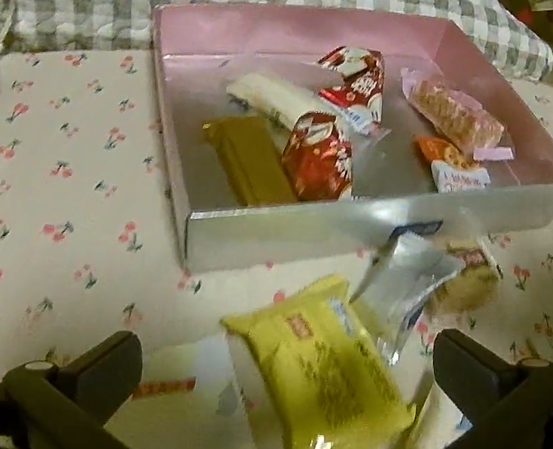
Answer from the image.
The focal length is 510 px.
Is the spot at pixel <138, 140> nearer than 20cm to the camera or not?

no

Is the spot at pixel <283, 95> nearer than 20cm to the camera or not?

no

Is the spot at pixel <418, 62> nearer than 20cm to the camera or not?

no

